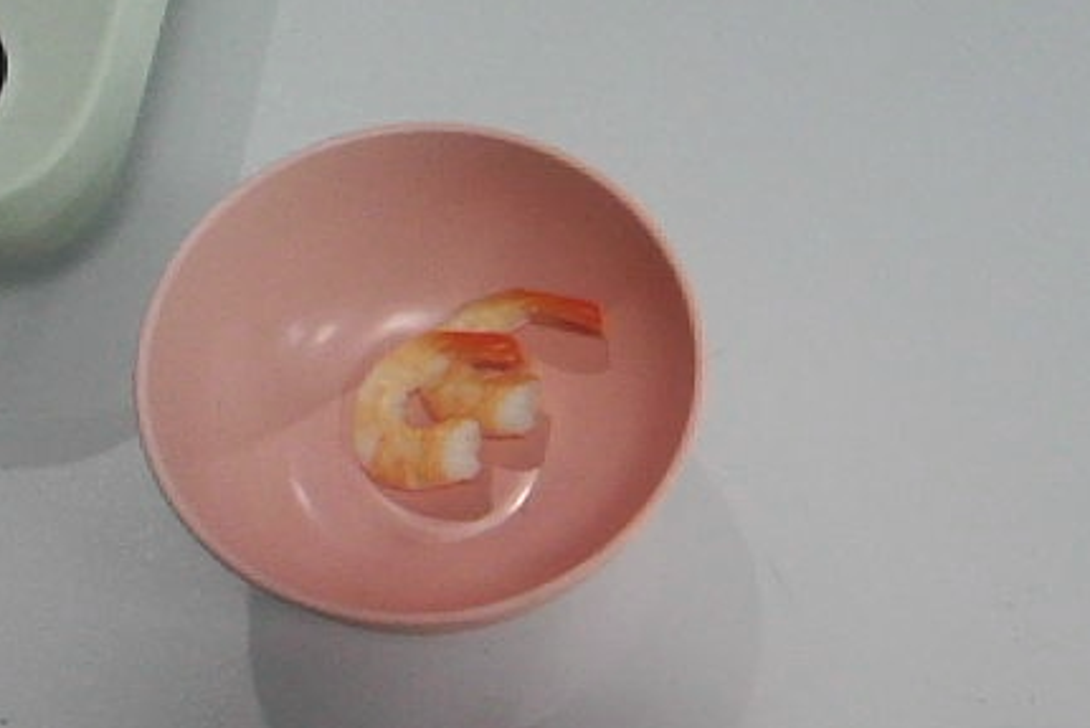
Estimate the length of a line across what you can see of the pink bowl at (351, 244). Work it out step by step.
True span ≈ 13.2 cm
Opposite edges: (138, 377), (700, 377)
Apparent span = 700 − 138 = 562 px
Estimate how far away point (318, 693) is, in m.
0.325
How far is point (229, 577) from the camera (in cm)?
33.8
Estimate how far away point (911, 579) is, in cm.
33.4
